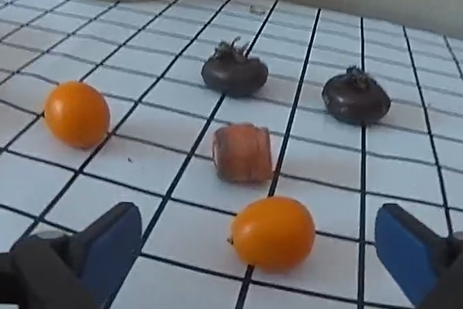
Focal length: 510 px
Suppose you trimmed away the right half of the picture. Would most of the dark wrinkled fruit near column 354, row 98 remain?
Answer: no
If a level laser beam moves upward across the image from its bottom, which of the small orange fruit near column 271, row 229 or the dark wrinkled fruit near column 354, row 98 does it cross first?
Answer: the small orange fruit
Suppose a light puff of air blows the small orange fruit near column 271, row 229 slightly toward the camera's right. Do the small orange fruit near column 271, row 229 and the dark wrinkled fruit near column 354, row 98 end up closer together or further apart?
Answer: closer together
